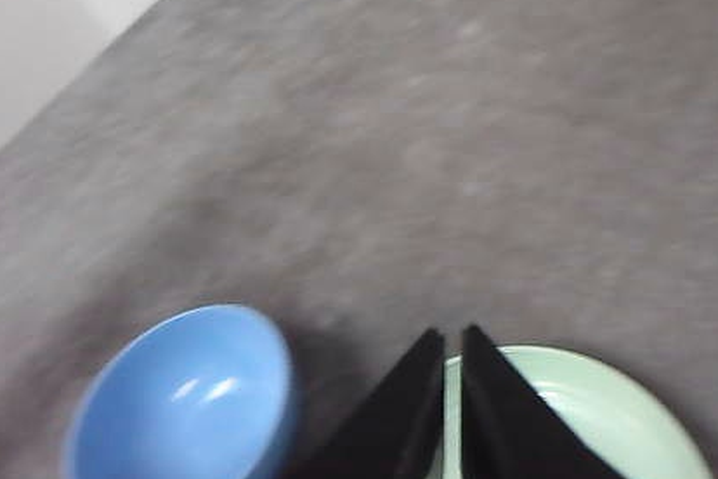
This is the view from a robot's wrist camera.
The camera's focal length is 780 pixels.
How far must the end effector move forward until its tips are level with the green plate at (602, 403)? Something like 22.6 cm.
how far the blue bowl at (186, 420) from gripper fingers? I estimate 41.7 cm.
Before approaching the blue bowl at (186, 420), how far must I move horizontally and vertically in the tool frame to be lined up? Go 16.2 cm to the left and 25.0 cm down.
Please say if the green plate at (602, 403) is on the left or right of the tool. Right for the green plate at (602, 403).
